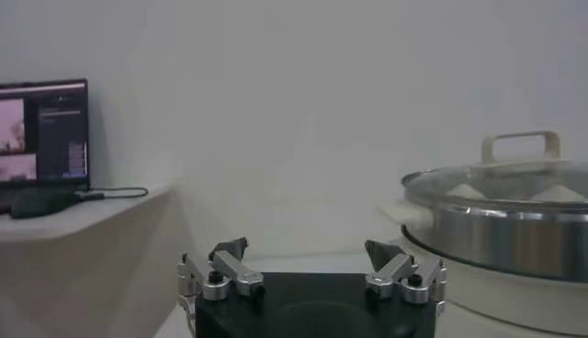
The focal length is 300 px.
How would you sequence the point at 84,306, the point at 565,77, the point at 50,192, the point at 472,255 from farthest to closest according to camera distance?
the point at 84,306, the point at 565,77, the point at 50,192, the point at 472,255

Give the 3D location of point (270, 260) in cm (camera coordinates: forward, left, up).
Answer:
(72.7, 6.0, -21.6)

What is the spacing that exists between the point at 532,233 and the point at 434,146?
1.517ft

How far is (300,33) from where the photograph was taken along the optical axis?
70.5 cm

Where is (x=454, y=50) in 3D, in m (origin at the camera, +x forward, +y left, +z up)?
(0.696, -0.369, 0.279)

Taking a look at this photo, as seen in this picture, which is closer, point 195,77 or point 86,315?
point 195,77

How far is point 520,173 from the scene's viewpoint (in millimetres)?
484

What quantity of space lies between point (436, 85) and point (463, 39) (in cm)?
11.9

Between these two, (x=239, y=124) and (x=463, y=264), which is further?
(x=239, y=124)

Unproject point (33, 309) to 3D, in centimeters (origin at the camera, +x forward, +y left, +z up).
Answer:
(79.0, 69.0, -36.8)

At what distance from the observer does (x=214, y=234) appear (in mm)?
751

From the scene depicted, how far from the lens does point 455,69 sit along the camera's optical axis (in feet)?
2.295

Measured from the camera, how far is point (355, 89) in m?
0.711

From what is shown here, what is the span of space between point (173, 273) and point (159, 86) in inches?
18.31

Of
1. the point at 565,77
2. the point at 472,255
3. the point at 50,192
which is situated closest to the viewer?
the point at 472,255

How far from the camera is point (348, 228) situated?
28.98 inches

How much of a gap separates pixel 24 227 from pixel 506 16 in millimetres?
981

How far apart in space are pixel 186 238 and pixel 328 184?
0.378m

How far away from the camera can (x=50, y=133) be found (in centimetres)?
70.1

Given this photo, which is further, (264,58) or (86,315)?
(86,315)

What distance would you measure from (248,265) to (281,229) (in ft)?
0.380

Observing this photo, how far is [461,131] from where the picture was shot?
70.9 cm

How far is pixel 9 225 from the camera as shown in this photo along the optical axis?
42.6cm
